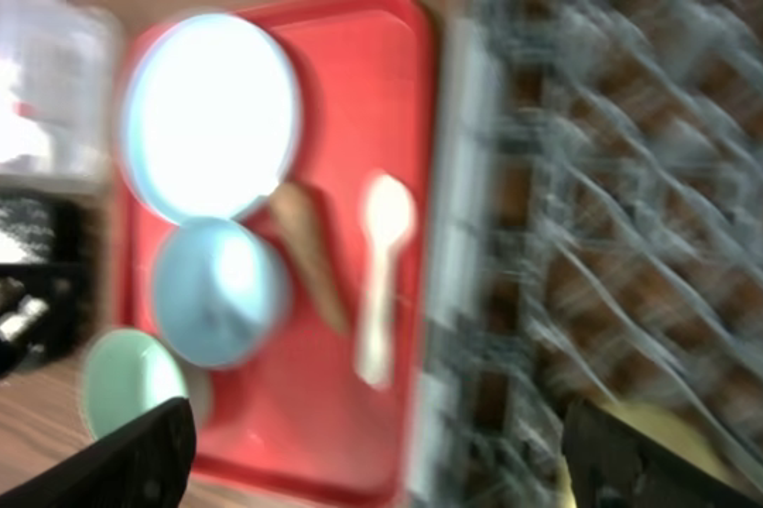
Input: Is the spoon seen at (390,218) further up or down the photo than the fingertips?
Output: In the photo, the spoon seen at (390,218) appears further up.
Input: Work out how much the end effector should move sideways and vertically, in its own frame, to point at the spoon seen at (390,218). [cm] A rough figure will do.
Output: 1 centimetre right, 5 centimetres down.
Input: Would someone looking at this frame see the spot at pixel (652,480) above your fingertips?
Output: No.
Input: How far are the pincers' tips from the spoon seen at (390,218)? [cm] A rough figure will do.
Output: About 26 centimetres.
